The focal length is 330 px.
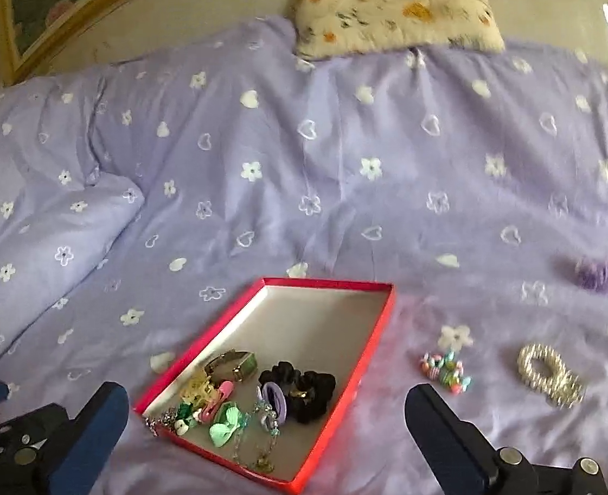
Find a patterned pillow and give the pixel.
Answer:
(398,13)

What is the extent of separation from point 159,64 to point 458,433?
965 mm

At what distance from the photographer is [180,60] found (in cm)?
70.7

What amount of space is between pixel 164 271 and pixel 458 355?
53.0cm

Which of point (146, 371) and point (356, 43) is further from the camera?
point (356, 43)

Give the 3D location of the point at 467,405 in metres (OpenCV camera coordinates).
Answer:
(0.160, 0.142, 0.264)

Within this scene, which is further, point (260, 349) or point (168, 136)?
point (168, 136)

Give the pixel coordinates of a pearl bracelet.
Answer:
[549, 375]

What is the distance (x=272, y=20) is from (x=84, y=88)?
0.59 metres

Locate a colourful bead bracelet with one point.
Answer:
[447,373]

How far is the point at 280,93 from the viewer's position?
61.6 centimetres

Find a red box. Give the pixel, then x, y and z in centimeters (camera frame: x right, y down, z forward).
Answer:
(371, 356), at (7.7, 11.7, 35.0)

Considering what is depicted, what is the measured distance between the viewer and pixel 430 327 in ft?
1.22

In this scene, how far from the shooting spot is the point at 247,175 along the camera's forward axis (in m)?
0.67

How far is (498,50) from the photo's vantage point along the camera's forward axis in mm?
528

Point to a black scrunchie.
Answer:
(309, 388)

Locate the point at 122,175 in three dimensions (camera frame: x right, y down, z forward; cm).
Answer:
(-49.6, -21.3, 81.7)

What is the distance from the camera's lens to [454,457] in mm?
70

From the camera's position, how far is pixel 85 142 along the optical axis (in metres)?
0.80

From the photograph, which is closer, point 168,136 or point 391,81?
point 391,81

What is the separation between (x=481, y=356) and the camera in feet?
1.02

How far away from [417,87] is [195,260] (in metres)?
0.56

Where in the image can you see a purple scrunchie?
(594, 273)
